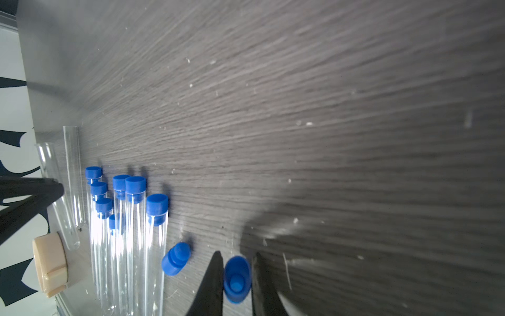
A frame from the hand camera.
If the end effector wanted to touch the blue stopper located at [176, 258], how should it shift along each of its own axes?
48 mm to the left, 26 mm down, 19 mm forward
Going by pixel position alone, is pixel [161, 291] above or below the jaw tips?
below
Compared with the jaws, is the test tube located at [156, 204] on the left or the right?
left
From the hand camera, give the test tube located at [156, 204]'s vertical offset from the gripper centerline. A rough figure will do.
2 mm up
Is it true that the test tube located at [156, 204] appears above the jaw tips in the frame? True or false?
true
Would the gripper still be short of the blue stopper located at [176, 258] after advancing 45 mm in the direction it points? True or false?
false
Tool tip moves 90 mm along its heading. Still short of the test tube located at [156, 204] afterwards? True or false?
false
